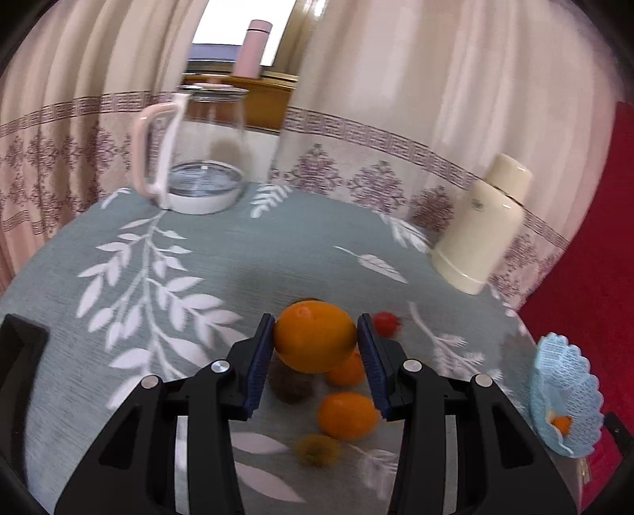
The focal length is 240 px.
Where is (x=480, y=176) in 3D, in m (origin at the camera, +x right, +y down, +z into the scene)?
(0.455, -0.229, 0.526)

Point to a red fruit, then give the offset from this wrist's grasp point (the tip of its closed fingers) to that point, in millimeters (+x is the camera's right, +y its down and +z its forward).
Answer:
[386, 323], offset (72, 28, 98)

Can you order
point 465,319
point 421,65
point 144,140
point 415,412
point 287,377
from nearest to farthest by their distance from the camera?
point 415,412 < point 287,377 < point 144,140 < point 465,319 < point 421,65

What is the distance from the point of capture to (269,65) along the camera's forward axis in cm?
50.7

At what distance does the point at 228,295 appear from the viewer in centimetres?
22.5

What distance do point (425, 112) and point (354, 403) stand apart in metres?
0.548

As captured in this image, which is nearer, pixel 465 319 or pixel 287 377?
pixel 287 377

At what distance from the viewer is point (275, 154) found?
1.545 ft

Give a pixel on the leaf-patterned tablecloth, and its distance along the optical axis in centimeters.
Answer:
(159, 254), 23.4 centimeters

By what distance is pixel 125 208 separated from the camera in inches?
10.80

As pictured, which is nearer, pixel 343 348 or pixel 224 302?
pixel 343 348

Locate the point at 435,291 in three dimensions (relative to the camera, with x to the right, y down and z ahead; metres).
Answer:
(0.184, 0.048, 0.337)

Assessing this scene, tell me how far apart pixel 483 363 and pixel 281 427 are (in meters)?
0.256

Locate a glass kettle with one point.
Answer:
(198,155)

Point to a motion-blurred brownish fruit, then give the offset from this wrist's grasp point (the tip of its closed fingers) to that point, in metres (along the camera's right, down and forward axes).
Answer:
(291, 386), offset (-0.015, 0.053, 0.021)

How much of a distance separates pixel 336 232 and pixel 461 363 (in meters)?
0.265

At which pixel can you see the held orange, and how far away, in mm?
(315,337), 103 mm

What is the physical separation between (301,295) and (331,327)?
15.0 centimetres

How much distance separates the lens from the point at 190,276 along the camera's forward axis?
22.7 centimetres

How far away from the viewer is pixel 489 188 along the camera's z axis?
1.010ft

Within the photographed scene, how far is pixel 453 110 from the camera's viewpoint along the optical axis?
441 mm

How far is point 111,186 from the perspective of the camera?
16.94 inches
